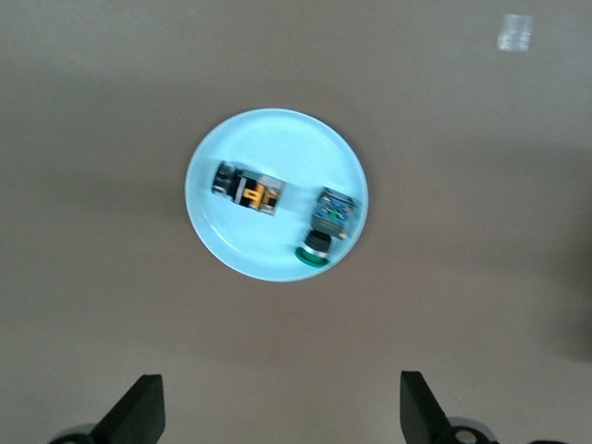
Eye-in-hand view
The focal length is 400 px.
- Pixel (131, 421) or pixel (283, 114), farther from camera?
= pixel (283, 114)
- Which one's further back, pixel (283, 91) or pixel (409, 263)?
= pixel (409, 263)
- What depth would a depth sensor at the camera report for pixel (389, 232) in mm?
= 436
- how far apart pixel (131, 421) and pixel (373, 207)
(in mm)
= 341
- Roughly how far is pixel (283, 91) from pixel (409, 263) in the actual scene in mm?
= 230
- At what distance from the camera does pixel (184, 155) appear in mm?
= 418
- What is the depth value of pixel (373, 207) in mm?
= 427
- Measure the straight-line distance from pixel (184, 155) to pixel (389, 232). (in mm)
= 232
